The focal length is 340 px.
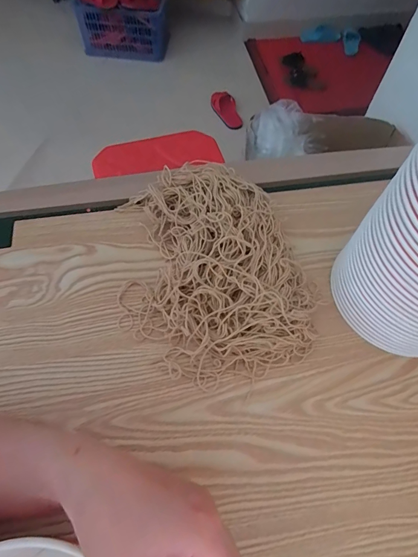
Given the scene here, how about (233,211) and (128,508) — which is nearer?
(128,508)

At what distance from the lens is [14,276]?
0.425m

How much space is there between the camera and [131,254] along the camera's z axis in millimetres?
441

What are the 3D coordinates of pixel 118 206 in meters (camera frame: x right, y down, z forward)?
(-0.125, -0.099, 0.472)

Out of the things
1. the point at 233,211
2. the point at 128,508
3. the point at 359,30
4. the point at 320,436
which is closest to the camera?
the point at 128,508

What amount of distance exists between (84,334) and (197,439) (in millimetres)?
169

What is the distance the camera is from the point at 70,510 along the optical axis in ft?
0.621

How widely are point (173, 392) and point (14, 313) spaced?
207mm

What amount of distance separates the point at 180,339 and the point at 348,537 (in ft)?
0.796

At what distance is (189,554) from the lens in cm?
18.1

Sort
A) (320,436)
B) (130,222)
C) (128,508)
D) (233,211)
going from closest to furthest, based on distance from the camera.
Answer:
1. (128,508)
2. (320,436)
3. (233,211)
4. (130,222)

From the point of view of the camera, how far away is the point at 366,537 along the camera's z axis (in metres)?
0.312

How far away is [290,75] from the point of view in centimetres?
187.2

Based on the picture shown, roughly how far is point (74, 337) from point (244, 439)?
21.6 centimetres

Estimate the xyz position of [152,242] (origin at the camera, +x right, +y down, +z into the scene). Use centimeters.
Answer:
(-7.3, -4.6, 44.4)

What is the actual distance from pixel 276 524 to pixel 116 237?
1.186 ft

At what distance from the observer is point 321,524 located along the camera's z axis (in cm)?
31.6

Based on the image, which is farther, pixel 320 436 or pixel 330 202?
pixel 330 202

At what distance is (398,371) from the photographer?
381 mm

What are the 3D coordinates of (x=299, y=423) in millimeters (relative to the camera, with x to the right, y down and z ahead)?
(94, 150, 356)

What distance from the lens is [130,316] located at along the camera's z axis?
0.401 meters

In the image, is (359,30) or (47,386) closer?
(47,386)

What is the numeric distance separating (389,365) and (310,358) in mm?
88
